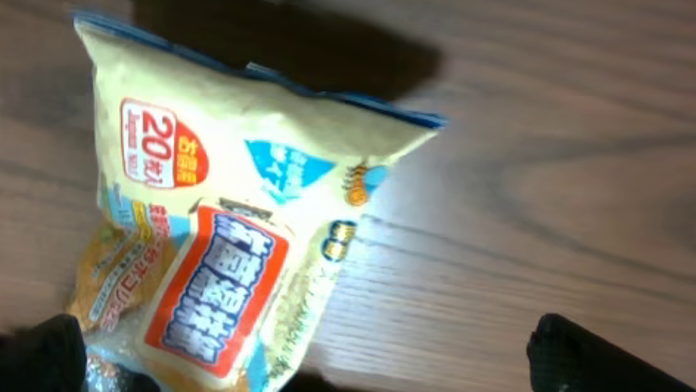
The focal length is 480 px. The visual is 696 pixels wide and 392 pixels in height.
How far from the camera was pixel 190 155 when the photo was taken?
0.548 feet

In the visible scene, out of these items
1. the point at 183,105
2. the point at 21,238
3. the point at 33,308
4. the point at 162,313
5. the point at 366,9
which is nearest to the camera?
the point at 183,105

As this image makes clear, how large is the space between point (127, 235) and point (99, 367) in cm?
6.7

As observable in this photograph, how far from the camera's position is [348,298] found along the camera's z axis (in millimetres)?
266

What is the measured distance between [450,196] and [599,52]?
85 mm

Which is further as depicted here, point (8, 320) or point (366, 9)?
point (8, 320)

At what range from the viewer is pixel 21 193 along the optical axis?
8.97 inches

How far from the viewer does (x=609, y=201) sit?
234 millimetres

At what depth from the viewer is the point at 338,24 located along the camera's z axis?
0.188m

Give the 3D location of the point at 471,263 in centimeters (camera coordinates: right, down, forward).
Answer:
(6.2, 3.4, 25.3)

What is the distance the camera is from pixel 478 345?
11.22 inches

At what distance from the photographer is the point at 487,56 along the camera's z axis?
0.643 feet

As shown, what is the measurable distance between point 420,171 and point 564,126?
6.3 centimetres

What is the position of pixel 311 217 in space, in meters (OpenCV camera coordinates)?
(-0.014, 0.008, 0.179)

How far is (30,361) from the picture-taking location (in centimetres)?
7.8

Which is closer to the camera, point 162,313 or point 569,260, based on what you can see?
point 162,313

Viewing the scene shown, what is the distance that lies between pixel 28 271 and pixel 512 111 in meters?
0.267

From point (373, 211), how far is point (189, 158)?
99mm

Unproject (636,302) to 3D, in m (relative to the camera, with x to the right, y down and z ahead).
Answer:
(0.150, 0.056, 0.267)

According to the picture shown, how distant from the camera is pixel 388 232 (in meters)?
0.242

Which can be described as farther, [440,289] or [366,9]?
[440,289]

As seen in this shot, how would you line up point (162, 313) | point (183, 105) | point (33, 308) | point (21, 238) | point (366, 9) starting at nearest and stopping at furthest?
point (183, 105) < point (366, 9) < point (162, 313) < point (21, 238) < point (33, 308)

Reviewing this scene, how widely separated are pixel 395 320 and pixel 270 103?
163mm
